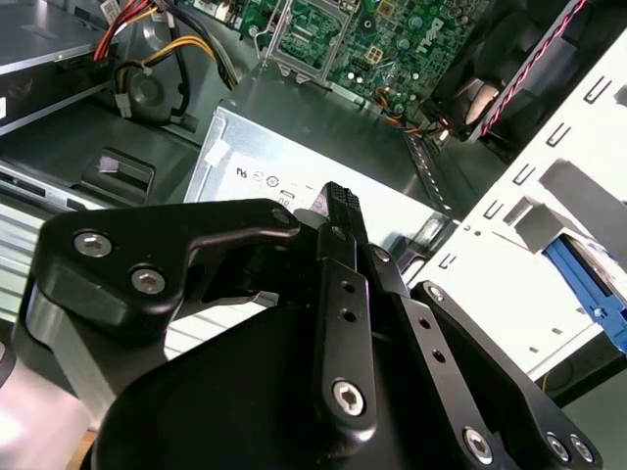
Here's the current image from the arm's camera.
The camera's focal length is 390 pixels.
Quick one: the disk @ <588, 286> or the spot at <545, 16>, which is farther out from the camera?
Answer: The disk @ <588, 286>
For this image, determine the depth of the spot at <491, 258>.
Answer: About 426 millimetres
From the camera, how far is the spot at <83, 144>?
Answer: About 279 millimetres
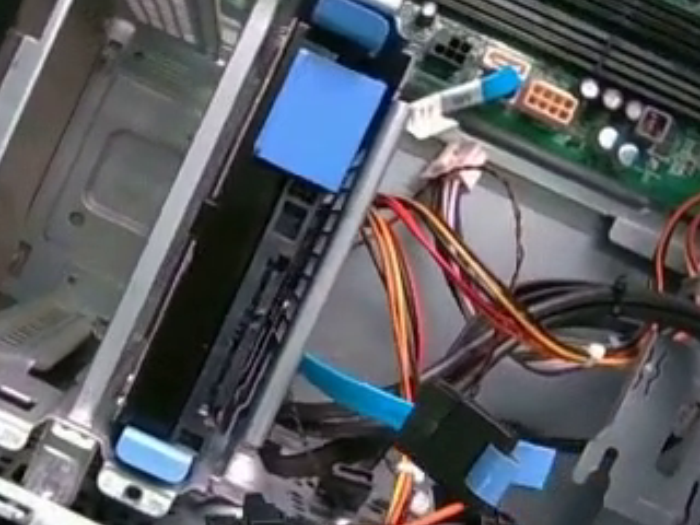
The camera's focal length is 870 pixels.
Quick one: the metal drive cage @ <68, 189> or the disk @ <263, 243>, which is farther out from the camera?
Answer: The metal drive cage
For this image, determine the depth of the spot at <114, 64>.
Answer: About 334 millimetres
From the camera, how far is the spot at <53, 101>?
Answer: About 290 millimetres
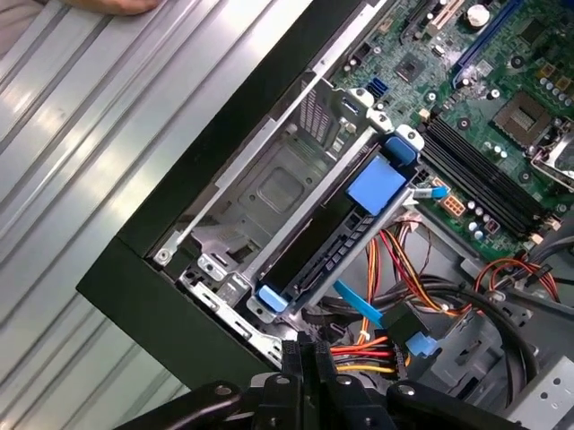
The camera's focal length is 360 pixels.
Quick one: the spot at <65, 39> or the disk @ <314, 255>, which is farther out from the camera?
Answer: The spot at <65, 39>
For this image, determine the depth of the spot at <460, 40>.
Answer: About 327 millimetres
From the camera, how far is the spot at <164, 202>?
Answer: About 178 millimetres
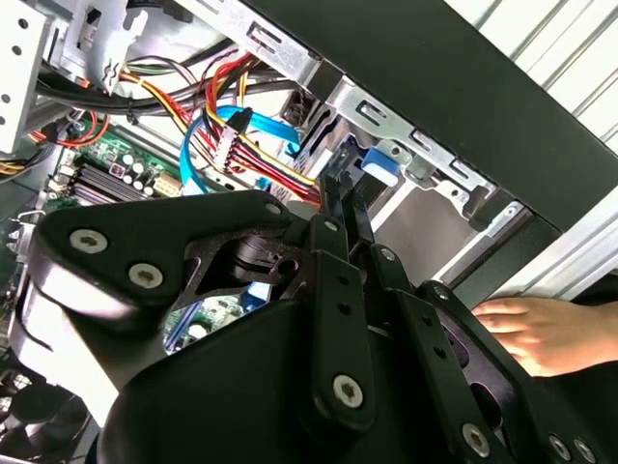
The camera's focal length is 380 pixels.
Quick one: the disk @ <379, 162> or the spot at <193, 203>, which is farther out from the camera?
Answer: The disk @ <379, 162>
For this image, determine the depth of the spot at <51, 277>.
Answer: About 66 millimetres
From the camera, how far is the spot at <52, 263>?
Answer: About 65 millimetres
